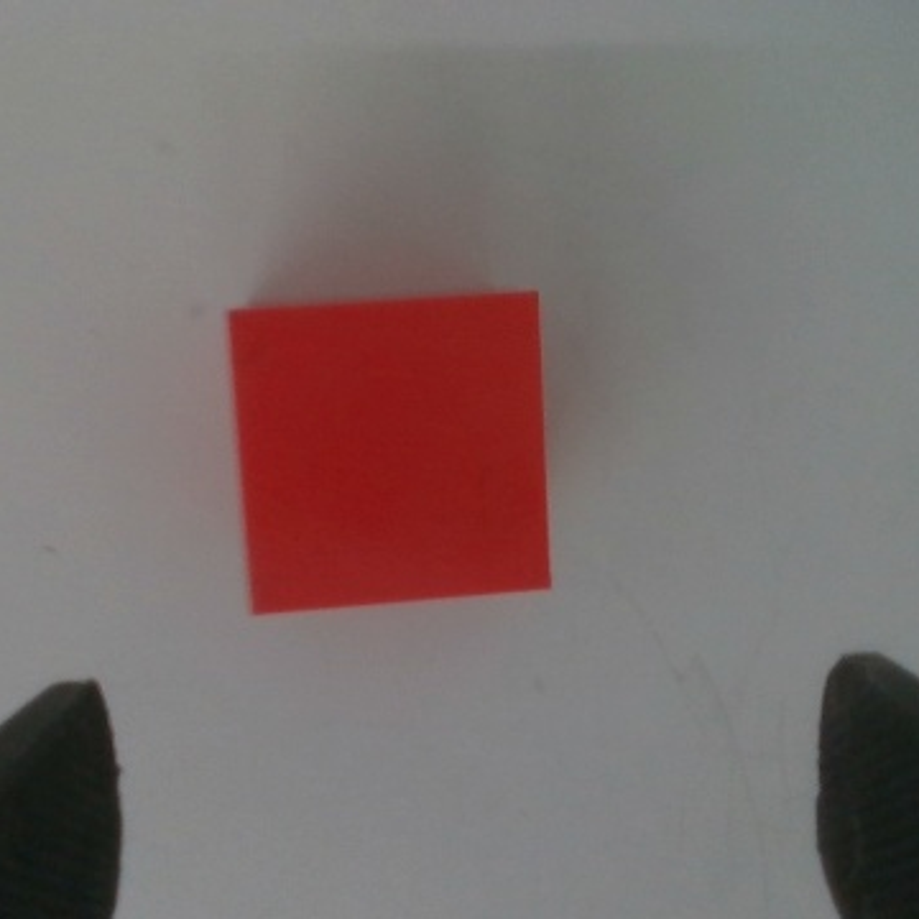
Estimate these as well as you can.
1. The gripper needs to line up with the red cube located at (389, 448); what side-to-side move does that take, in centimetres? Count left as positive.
+1.3
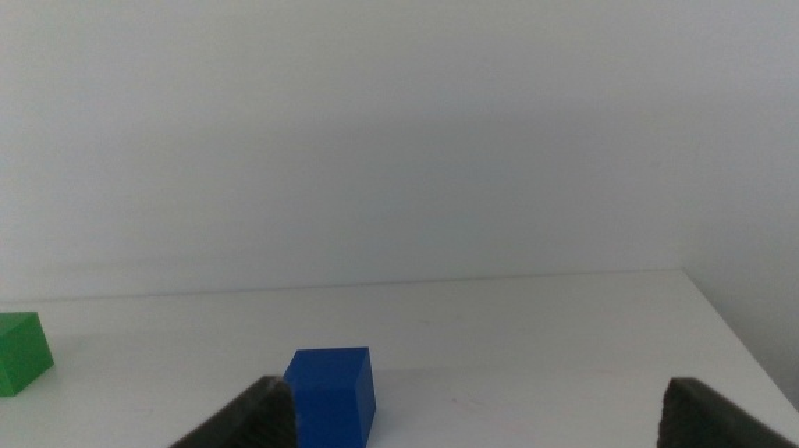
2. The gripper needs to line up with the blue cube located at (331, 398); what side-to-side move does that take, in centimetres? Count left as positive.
+7.6
